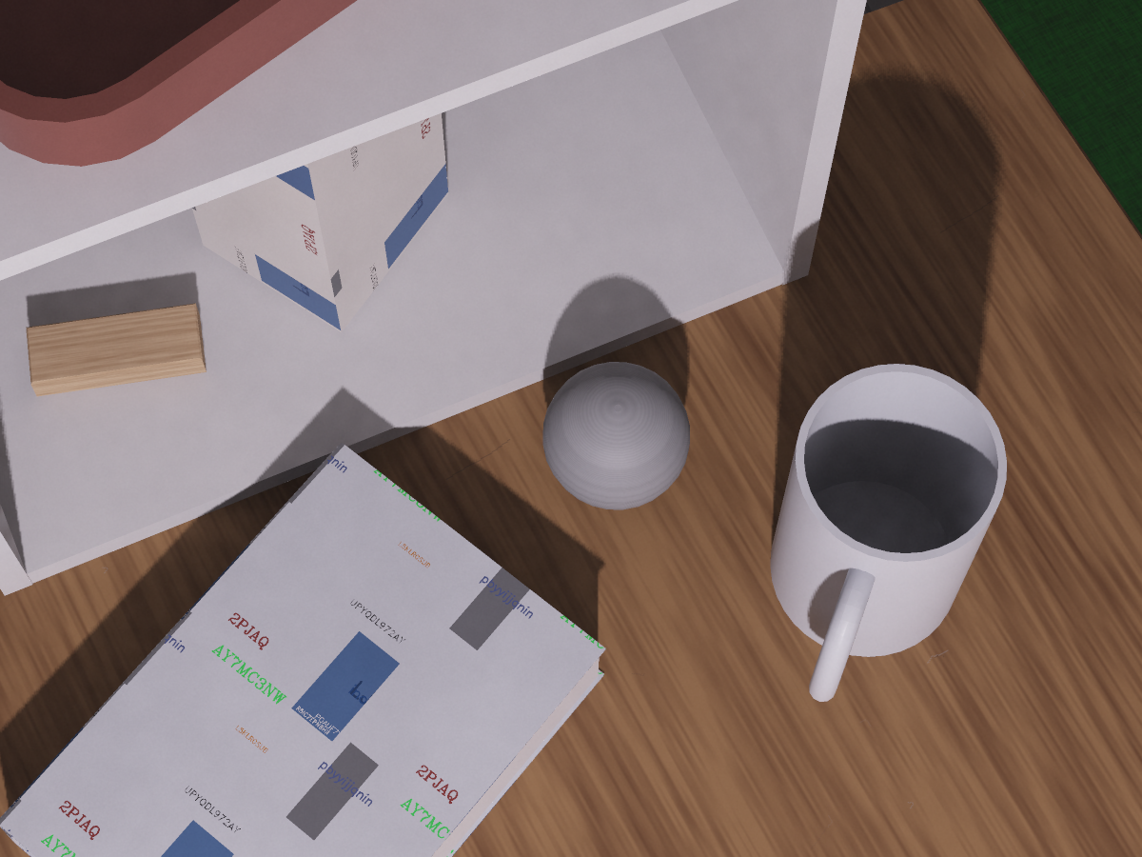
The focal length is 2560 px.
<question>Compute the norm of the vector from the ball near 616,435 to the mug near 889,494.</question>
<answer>Looks like 119 millimetres.</answer>
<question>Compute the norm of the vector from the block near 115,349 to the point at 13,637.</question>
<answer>Looks like 118 millimetres.</answer>
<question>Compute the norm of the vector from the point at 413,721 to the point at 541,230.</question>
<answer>Looks like 216 millimetres.</answer>
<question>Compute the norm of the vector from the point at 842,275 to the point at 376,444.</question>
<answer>Looks like 201 millimetres.</answer>
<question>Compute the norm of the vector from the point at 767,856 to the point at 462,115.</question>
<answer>Looks like 327 millimetres.</answer>
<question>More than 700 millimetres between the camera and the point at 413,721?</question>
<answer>yes</answer>
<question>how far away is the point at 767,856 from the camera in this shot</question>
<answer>Maybe 951 millimetres.</answer>
